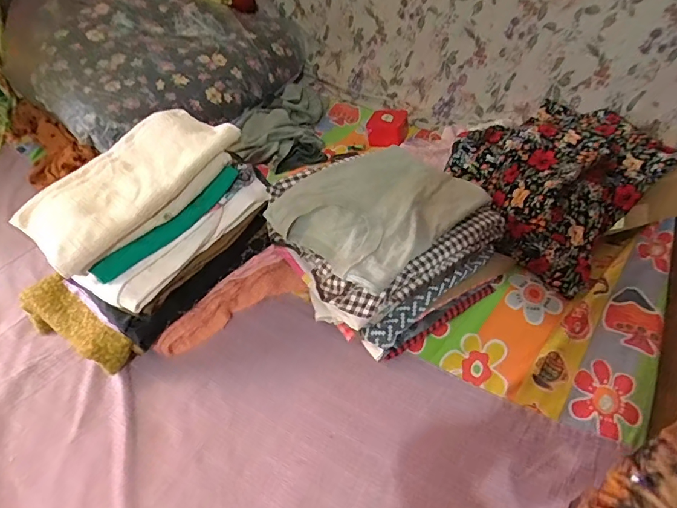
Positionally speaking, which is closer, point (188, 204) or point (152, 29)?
point (188, 204)

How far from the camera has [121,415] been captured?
682 millimetres

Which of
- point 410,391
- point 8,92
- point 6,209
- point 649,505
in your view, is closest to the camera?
point 649,505

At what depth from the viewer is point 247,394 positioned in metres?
0.699

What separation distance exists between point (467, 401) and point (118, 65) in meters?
1.184

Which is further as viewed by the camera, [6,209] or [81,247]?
[6,209]

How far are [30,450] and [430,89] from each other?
1.237m

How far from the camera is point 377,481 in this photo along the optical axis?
23.38 inches

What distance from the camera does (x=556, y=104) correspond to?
1.143 metres

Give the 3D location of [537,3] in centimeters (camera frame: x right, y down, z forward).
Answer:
(49.6, -62.1, 107.8)

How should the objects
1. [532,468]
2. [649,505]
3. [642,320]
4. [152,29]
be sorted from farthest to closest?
[152,29] → [642,320] → [532,468] → [649,505]

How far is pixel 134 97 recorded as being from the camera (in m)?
1.135

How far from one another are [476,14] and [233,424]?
3.771 ft

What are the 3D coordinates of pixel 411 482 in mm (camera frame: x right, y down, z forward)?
(99, 307, 588)

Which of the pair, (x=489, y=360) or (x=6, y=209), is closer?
(x=489, y=360)

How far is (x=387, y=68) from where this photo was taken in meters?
1.392

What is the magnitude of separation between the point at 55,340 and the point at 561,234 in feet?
3.062

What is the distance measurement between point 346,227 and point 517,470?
417 mm

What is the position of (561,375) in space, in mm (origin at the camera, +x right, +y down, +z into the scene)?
(361, 196, 700)

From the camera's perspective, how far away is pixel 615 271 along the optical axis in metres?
0.834

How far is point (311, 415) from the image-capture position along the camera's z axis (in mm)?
663

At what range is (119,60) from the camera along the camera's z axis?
1.198 meters

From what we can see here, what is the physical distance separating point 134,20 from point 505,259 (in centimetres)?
122.0
